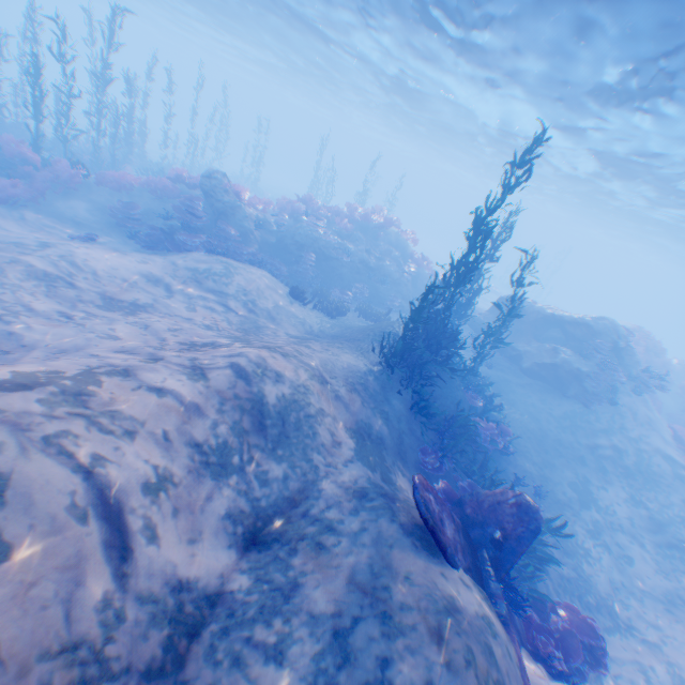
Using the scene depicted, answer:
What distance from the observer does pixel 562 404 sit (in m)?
16.1

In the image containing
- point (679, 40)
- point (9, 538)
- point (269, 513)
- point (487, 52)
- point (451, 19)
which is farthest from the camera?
point (487, 52)

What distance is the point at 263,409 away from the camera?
593 centimetres

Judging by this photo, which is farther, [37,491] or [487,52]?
[487,52]

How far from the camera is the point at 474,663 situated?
399 cm

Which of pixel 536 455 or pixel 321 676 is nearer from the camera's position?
pixel 321 676

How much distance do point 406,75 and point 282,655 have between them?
29157mm

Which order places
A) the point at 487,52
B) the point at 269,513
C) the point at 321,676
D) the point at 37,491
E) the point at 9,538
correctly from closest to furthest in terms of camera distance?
the point at 9,538, the point at 37,491, the point at 321,676, the point at 269,513, the point at 487,52

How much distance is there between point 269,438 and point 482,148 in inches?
1520

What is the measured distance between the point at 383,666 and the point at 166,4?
168ft

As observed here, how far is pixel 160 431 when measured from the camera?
453 centimetres

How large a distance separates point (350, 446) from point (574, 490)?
36.5 feet

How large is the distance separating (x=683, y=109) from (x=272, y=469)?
1913 cm

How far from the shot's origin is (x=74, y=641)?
2.97 metres

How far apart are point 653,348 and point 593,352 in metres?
12.0

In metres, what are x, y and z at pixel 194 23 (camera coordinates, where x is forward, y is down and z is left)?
(36.69, -34.22, 15.88)

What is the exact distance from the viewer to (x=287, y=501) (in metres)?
5.41

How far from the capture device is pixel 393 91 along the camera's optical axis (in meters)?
28.3

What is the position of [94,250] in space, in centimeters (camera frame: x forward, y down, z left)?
(1119, -299, 809)

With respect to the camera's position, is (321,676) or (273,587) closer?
(321,676)

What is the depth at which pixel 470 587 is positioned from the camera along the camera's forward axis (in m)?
5.22

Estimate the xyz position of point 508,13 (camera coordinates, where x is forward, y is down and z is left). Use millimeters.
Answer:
(11891, -11426, -5778)

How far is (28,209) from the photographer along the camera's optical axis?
13.6 metres
